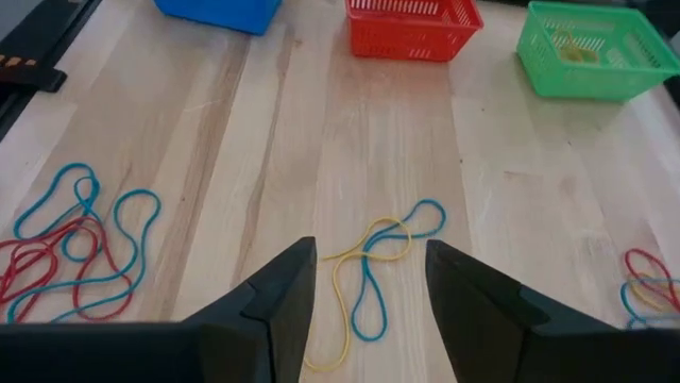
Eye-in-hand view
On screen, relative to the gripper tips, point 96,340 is lower.
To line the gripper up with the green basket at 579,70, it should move 24.4 centimeters to the right and 5.0 centimeters up.
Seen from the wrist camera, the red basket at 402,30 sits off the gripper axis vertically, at 9.0 centimeters up.
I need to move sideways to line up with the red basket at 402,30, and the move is 5.5 centimeters to the right.
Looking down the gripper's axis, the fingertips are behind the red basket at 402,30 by 31.5 centimeters.
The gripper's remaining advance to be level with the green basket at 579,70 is 29.3 centimeters.
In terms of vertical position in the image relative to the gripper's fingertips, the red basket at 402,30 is further up.
